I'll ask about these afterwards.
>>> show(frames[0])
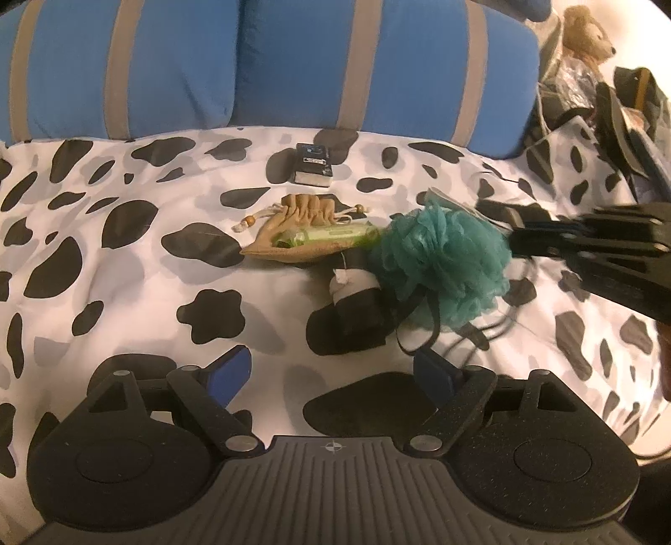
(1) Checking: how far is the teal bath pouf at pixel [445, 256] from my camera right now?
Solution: about 23.1 cm
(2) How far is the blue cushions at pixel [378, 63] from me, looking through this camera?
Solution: about 41.2 cm
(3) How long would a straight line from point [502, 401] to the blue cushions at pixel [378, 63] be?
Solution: about 51.0 cm
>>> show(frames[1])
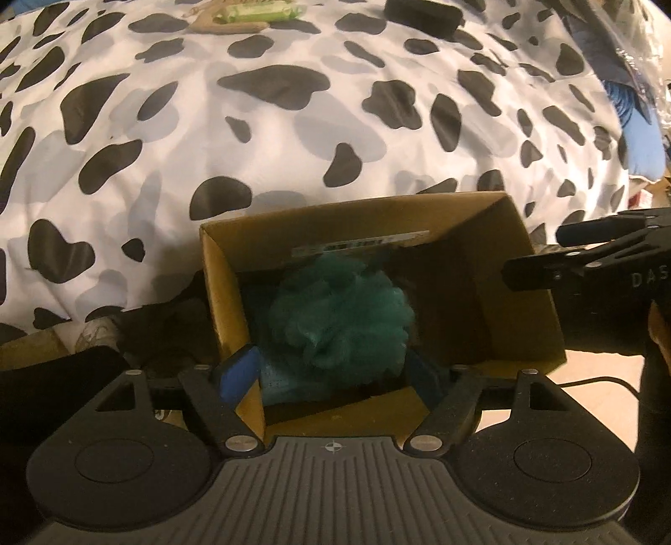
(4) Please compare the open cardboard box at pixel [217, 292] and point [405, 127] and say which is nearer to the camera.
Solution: the open cardboard box at pixel [217, 292]
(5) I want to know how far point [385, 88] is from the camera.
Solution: about 27.6 cm
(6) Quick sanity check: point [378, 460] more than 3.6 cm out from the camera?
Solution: yep
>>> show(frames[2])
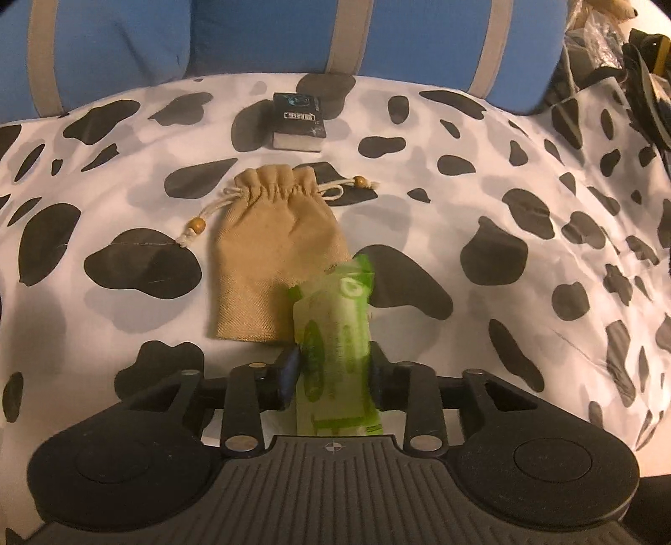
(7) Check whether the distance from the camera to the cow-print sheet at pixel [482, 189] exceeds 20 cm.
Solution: yep
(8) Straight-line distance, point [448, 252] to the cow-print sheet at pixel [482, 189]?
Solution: about 11.3 cm
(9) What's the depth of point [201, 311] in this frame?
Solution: about 17.7 cm
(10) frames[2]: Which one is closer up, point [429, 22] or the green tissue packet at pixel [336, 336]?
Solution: the green tissue packet at pixel [336, 336]
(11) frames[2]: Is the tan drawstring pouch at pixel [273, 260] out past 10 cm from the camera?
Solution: yep
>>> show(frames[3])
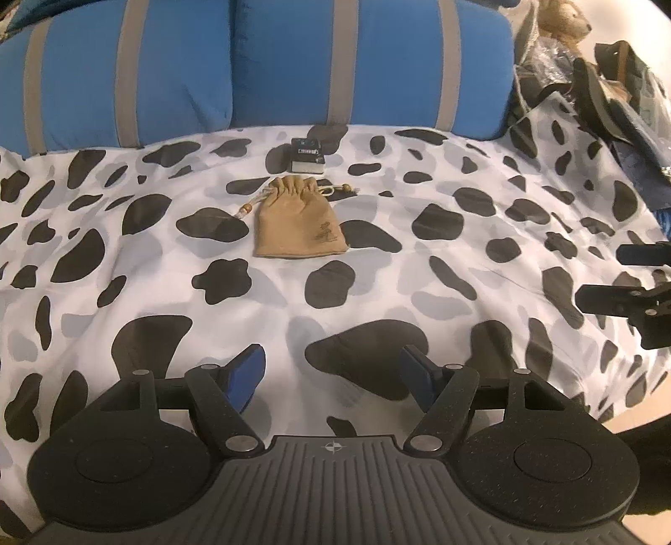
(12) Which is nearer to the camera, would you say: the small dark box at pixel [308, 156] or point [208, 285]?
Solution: point [208, 285]
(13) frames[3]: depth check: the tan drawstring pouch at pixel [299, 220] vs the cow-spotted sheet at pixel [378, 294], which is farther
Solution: the tan drawstring pouch
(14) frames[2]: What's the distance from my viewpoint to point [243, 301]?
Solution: about 18.0 cm
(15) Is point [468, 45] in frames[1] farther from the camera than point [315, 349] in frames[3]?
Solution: yep
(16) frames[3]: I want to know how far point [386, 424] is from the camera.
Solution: about 21.7 cm
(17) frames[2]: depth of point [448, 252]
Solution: about 23.9 cm
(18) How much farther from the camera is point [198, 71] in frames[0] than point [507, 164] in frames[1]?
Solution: 6.0 cm
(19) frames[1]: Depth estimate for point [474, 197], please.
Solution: about 24.2 cm
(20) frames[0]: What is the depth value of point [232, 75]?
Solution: about 40.3 cm
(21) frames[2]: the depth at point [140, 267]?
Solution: about 17.9 cm
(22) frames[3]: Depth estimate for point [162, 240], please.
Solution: about 30.6 cm
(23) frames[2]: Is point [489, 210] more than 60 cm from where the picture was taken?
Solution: nope
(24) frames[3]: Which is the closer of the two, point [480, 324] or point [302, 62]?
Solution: point [480, 324]
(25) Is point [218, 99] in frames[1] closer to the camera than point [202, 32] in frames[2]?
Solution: yep
